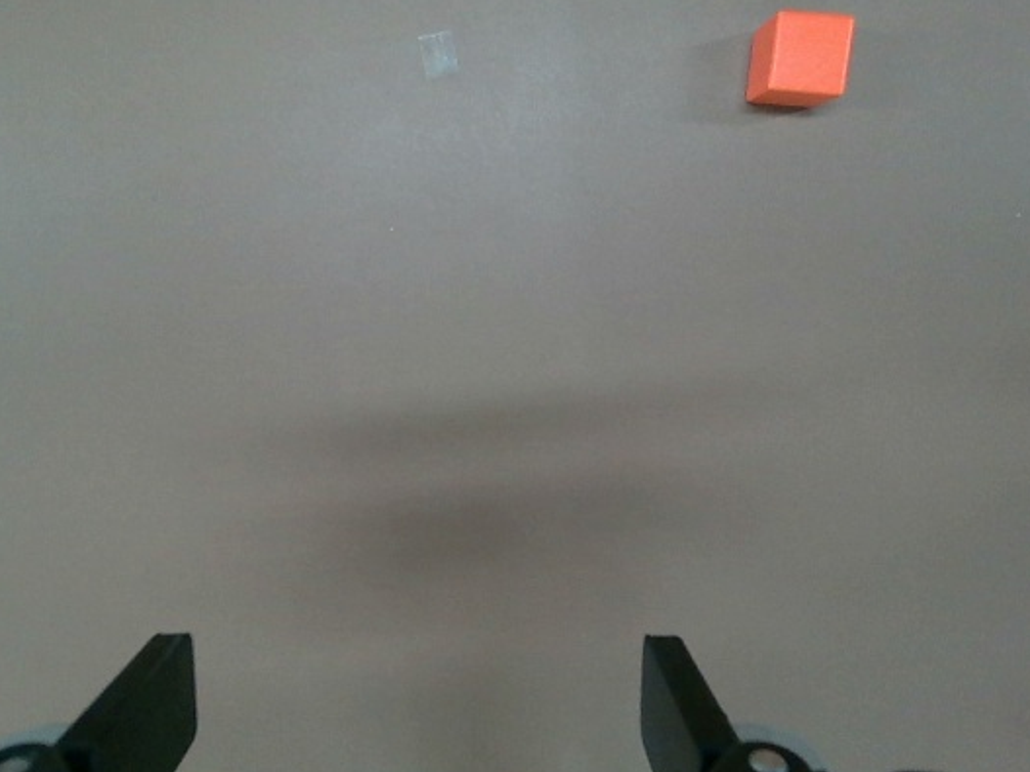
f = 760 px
Width-wise, the block at pixel column 800, row 53 comes in at 60 mm.
The z-distance from the camera to the block at pixel column 800, row 53 is 485 mm.
